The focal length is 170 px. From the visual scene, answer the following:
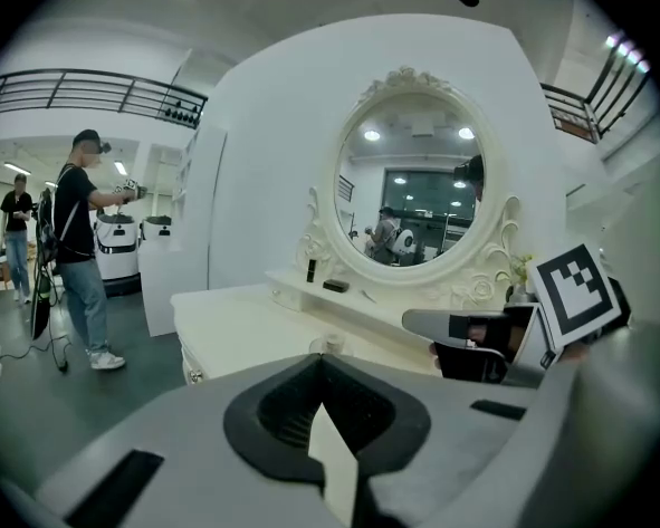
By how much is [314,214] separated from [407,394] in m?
0.581

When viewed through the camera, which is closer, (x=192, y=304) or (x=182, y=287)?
(x=192, y=304)

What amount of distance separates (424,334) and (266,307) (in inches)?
18.23

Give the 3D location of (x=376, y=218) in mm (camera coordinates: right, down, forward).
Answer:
(147, -144, 516)

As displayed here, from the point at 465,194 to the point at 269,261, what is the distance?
0.825m

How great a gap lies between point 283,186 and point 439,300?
77.1cm

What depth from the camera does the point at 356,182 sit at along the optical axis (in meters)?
0.546

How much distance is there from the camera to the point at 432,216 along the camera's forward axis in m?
0.418

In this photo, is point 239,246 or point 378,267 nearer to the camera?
point 378,267

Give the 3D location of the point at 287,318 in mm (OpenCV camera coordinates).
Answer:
(-118, 153, 449)

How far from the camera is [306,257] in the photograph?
0.600 metres

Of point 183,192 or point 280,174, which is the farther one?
point 183,192

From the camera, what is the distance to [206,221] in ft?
4.101

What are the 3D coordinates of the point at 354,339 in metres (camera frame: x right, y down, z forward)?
(0.063, 0.191, 0.400)

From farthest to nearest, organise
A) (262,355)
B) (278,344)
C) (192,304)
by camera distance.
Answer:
(192,304)
(278,344)
(262,355)

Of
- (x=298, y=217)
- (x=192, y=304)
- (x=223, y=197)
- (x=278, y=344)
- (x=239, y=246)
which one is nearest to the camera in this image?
(x=278, y=344)

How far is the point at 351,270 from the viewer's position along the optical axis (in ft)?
1.687

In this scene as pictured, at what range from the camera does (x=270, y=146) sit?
81.0cm

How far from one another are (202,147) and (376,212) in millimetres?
1566

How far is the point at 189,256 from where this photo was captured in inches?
46.95

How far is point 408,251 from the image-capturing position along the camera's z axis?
0.458m

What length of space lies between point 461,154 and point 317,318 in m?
0.621

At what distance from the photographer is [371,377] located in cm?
7.1
